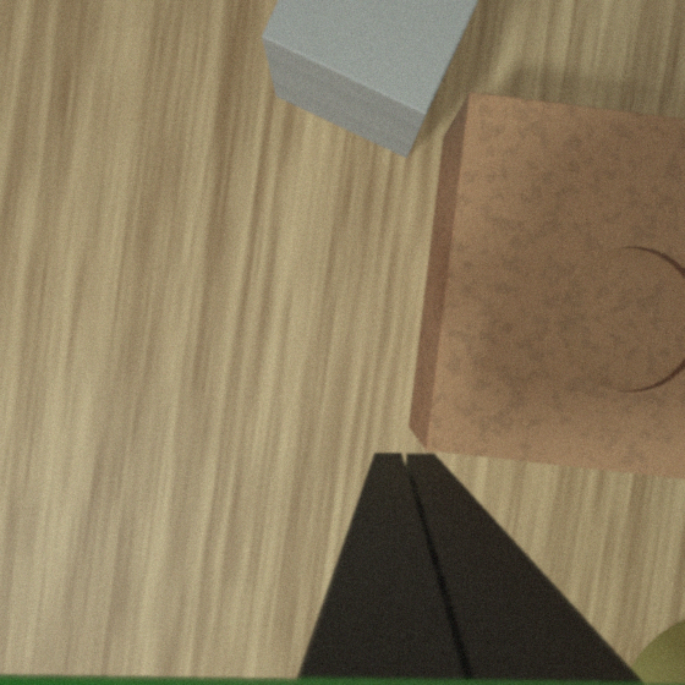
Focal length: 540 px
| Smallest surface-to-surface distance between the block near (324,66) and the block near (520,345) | 8mm |
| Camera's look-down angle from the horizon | 88° |
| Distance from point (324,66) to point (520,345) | 87mm |
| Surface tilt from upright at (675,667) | 6° |
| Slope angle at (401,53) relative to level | 0° |
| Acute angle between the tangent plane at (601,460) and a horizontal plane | 0° |
